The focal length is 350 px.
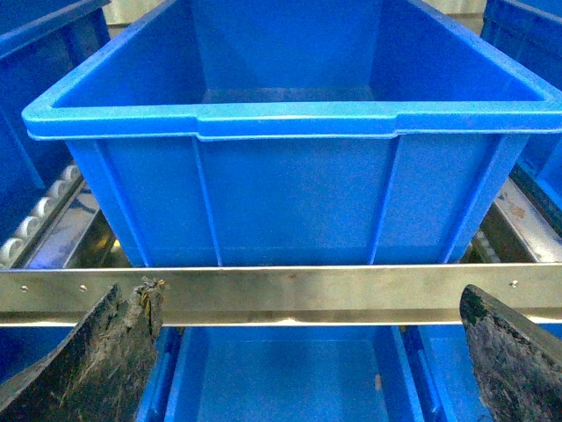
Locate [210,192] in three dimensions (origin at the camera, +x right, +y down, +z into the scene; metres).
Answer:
(-0.052, -0.017, 0.259)

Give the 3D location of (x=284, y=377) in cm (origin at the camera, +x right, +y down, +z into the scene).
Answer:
(0.6, 36.8, 78.7)

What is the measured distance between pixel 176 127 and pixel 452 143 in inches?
7.05

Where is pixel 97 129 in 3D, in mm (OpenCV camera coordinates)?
(-113, -52, 214)

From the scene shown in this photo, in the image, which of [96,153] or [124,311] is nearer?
[124,311]

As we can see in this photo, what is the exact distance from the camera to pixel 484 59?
0.282 metres

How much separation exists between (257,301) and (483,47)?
294mm

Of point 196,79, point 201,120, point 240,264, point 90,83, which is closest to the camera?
point 201,120

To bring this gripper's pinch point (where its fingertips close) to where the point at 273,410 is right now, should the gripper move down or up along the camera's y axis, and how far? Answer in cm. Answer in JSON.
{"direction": "down", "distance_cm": 39.6}

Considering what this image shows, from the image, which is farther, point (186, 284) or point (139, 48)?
point (139, 48)

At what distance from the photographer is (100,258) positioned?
0.360 metres

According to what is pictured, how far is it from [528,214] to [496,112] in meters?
0.212

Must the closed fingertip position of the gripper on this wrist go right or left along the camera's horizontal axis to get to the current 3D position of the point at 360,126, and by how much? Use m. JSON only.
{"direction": "right", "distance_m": 0.039}

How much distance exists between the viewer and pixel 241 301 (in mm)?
313

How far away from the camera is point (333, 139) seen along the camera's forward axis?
22.7 cm

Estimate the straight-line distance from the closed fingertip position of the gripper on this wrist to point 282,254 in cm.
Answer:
21.1

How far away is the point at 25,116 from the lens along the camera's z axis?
8.33 inches

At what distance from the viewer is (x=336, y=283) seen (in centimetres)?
29.6

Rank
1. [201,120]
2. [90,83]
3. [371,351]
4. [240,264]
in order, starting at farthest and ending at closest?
[371,351] > [240,264] > [90,83] > [201,120]

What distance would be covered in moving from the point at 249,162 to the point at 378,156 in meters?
0.088

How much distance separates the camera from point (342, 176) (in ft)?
0.815

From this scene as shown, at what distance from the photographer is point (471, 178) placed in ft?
0.826

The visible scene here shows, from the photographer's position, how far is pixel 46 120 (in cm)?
21.0

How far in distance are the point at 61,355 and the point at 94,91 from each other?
260 millimetres

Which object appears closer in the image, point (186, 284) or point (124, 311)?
point (124, 311)

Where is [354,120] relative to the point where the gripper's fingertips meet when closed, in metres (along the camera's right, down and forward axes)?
(0.035, -0.078, 0.106)

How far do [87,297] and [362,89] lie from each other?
0.557m
